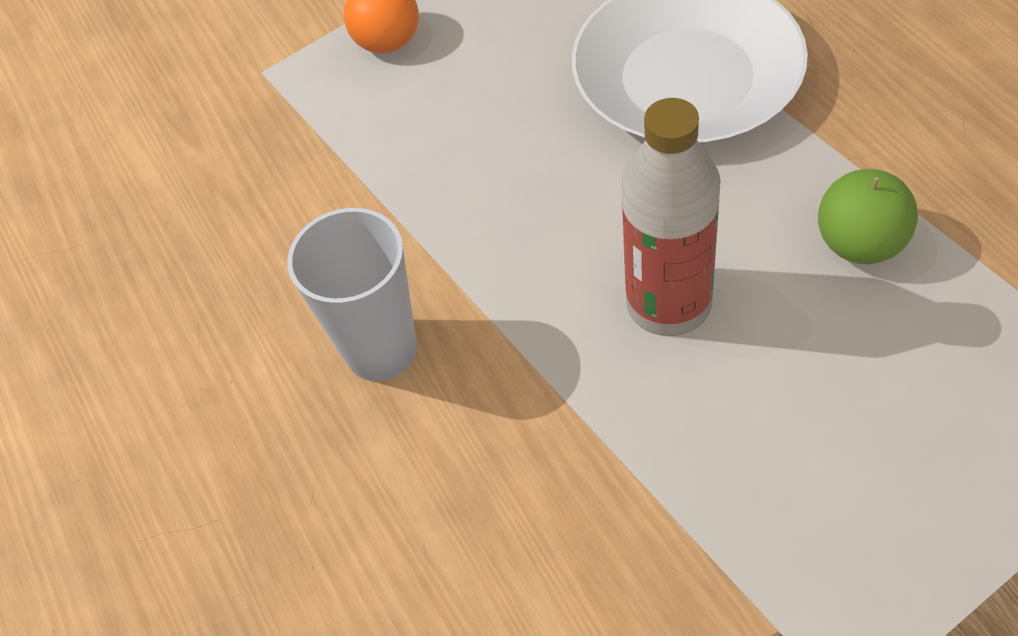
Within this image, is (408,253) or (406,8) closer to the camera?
(408,253)

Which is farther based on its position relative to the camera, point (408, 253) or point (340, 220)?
point (408, 253)

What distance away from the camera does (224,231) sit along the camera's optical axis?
0.877 m

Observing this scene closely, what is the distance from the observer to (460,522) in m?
0.729

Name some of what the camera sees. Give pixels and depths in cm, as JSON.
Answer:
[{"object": "cup", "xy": [352, 269], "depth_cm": 77.0}]

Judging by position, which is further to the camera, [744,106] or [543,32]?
[543,32]

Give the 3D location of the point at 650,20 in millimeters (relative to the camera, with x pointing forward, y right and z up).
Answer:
(937, 112, 237)

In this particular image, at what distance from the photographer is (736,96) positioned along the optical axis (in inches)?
35.05

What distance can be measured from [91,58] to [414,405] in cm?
45.8

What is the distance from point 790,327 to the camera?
77.9 cm

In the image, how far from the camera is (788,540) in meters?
0.700

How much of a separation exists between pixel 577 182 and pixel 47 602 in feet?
1.498

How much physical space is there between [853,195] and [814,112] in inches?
5.47

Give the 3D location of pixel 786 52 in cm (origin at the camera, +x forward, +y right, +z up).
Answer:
(89.1, 21.0, 20.2)

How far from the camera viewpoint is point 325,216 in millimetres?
730

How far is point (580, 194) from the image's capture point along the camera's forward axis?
0.860 metres

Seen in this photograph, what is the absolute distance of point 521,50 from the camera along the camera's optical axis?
0.947 m

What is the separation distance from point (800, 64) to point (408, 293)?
0.354 m
